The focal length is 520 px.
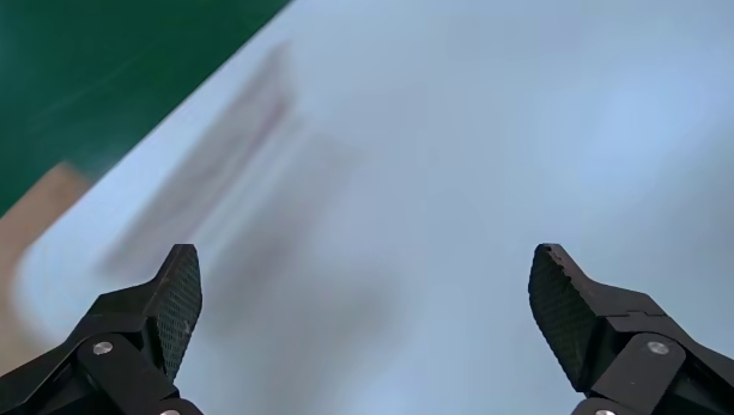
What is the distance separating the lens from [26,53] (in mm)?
388

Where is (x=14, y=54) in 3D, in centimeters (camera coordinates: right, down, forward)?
(-27.5, -12.0, 38.7)

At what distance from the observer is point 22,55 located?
15.26 inches

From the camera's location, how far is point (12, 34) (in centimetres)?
39.0

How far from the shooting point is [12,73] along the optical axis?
0.383m

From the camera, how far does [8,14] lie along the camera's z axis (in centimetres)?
39.3

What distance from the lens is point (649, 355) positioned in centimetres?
10.4

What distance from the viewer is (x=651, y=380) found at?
0.096 meters

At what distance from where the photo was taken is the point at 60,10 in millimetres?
399

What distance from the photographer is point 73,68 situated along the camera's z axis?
39.1cm
